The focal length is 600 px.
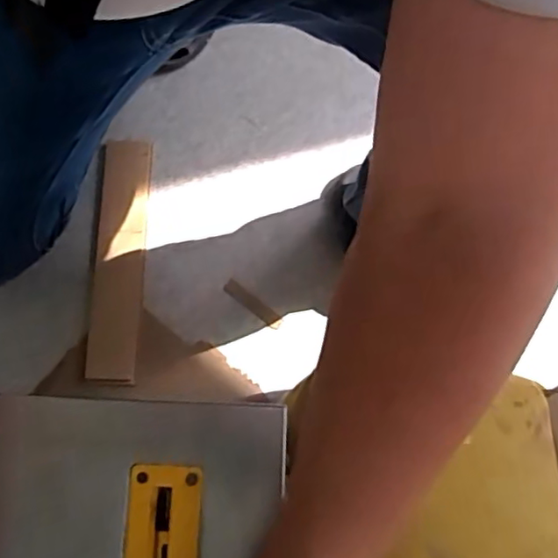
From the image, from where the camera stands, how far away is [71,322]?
0.710 m

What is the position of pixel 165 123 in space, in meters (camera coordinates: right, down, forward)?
(-0.151, -0.204, 0.795)

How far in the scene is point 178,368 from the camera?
2.326 feet

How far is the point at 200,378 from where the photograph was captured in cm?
70.6

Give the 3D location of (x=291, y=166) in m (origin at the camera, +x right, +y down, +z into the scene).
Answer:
(0.016, -0.147, 0.795)

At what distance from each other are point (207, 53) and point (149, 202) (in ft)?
0.725

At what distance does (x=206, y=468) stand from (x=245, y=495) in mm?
32

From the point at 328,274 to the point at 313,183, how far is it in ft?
0.470

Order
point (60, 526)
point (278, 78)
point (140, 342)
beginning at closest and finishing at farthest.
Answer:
point (60, 526), point (140, 342), point (278, 78)

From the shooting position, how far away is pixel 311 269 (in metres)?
0.728

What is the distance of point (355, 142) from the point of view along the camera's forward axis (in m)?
0.793

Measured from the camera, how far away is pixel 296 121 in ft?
2.649

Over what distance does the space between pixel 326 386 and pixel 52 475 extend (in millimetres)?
210

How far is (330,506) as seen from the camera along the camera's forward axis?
296mm

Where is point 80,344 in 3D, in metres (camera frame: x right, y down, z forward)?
(-0.237, 0.078, 0.701)

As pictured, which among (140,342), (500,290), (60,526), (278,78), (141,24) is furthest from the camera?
(278,78)

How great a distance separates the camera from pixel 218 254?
2.443 feet

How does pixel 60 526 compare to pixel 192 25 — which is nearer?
pixel 60 526

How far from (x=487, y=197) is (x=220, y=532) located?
28.5cm

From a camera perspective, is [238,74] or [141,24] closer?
[141,24]

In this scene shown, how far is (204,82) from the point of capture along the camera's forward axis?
813 mm

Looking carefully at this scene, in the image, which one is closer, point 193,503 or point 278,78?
point 193,503

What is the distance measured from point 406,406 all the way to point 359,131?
1.918 feet
